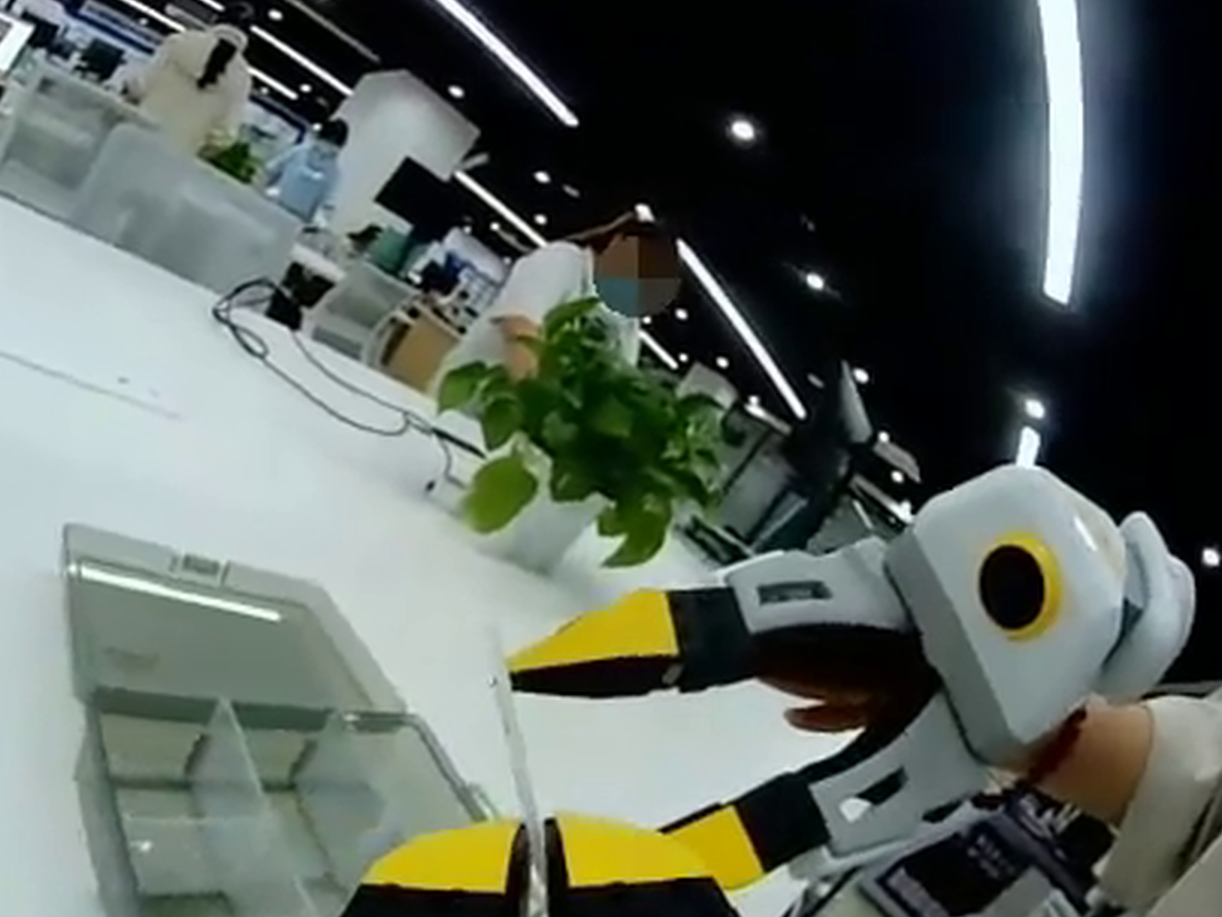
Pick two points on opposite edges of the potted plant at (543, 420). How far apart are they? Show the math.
Physical size ≈ 29.3 cm
Endpoints: (477, 363), (666, 528)
Size in pixels = √((666 - 477)² + (528 - 363)²) = 251 px
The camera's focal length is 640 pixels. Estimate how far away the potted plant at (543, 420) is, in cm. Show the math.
Depth = focal length · physical size / size in pixels = 640 · 29.3 / 251 = 74.7 cm
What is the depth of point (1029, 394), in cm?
334.3
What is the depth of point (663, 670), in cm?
16.5
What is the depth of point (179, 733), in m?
0.21
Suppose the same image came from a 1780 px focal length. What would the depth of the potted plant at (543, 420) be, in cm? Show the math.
Depth = focal length · physical size / size in pixels = 1780 · 29.3 / 251 = 207.8 cm
